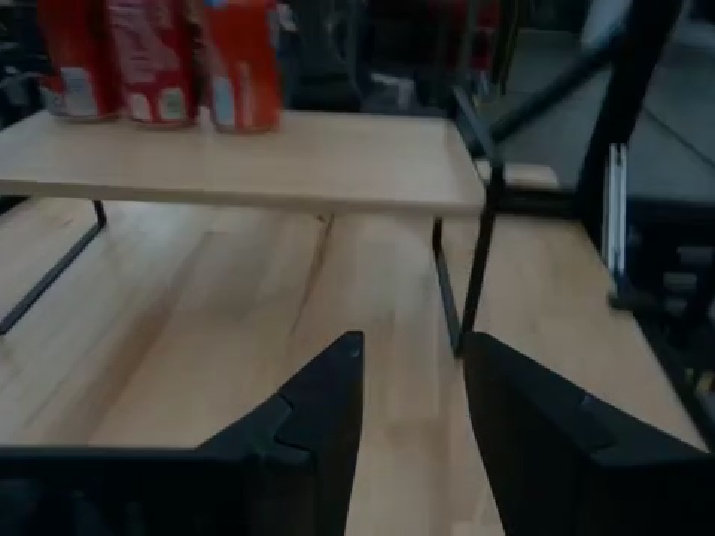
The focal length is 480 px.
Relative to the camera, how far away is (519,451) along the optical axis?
7.6 centimetres

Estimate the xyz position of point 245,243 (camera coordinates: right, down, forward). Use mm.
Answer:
(-129, -28, 560)

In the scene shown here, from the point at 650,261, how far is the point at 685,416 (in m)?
0.338

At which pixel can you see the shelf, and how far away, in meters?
[224, 157], 0.396 meters

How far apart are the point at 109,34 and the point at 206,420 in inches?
12.44

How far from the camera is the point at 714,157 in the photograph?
123.92 inches

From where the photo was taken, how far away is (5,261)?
20.13 inches

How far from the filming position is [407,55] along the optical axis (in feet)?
10.158

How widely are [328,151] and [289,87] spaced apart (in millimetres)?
201

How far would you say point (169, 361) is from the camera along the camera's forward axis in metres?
0.402

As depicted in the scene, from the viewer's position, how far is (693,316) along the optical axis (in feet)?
2.284

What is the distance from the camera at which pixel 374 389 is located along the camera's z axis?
386 millimetres

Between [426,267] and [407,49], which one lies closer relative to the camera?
[426,267]

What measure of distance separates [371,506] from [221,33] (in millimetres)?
371

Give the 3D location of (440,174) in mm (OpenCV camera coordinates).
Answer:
(67, -75, 389)

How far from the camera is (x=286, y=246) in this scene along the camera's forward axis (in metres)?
0.560

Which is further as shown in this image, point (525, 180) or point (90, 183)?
point (525, 180)

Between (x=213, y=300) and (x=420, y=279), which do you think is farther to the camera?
(x=420, y=279)
